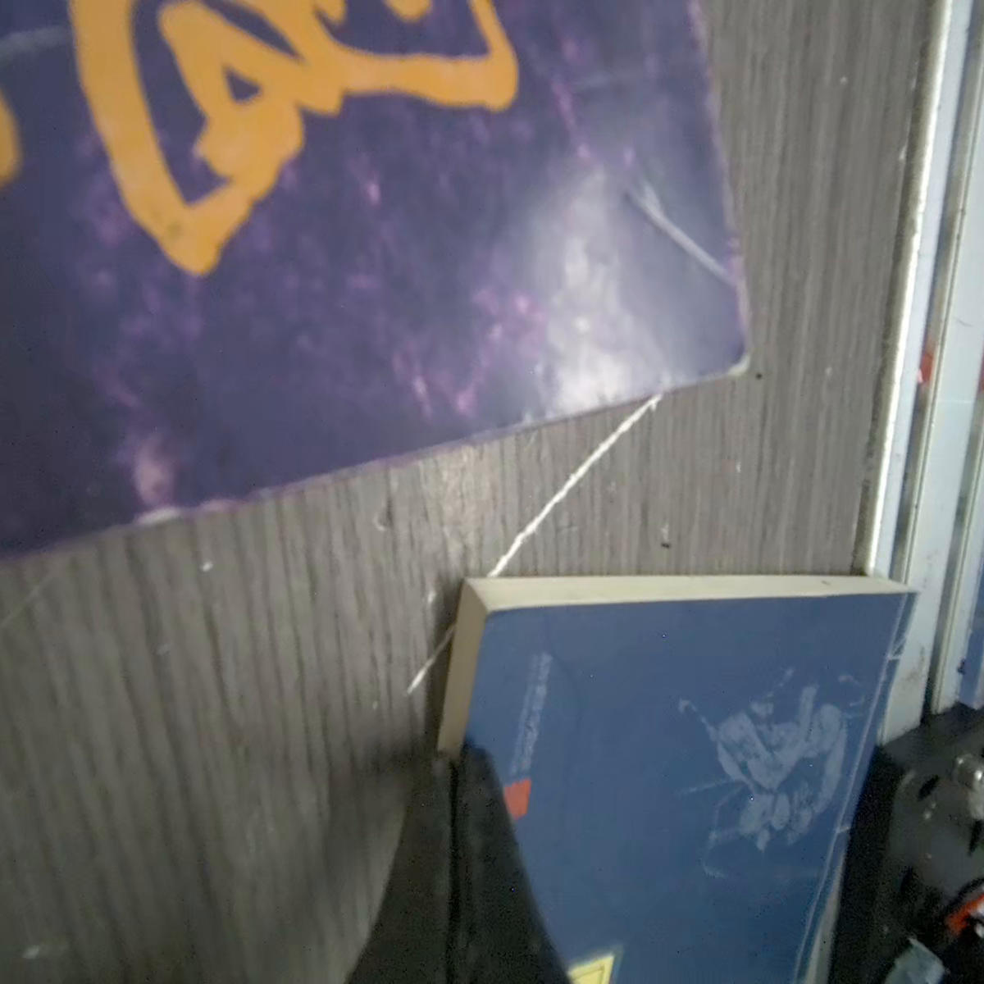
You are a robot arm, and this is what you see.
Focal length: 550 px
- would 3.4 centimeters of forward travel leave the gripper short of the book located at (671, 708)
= No.
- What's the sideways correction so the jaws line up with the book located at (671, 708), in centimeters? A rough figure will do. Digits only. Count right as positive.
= 4
